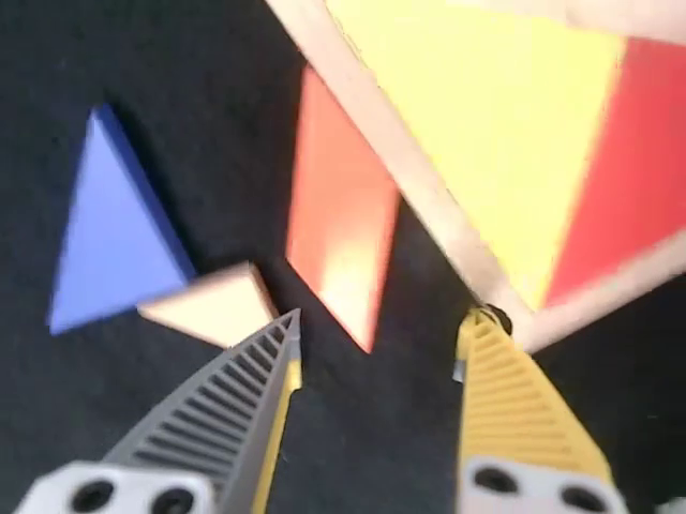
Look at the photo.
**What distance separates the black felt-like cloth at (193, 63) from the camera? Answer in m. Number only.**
0.118

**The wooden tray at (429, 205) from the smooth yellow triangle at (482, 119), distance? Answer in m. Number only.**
0.024

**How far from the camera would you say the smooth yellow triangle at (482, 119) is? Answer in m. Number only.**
0.117

